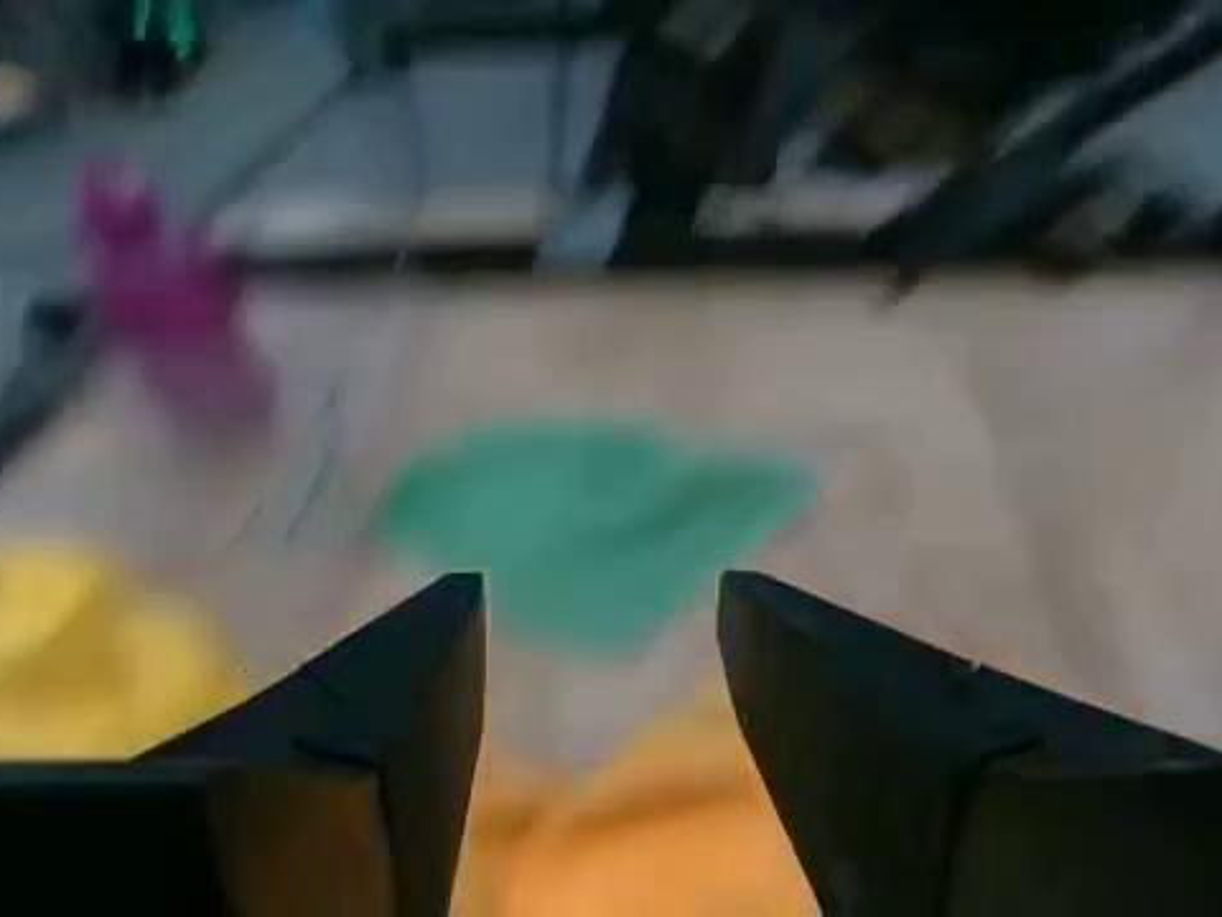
In this picture, how far from the camera is the yellow bottle near (75, 666)? In cm, please. Digits only. Answer: 24.0
How wide is the green cloth near (602, 518), so I know how far to open the claw? In cm, please. Digits only. Answer: 19.2
From where this photo was taken, how far away is the green cloth near (602, 518)? In cm, please. Digits only. Answer: 44.2
If I drew a straight line from the small purple plastic bottle near (166, 281) to the green cloth near (602, 518), how long would it be? In cm, please. Digits only. Answer: 27.7
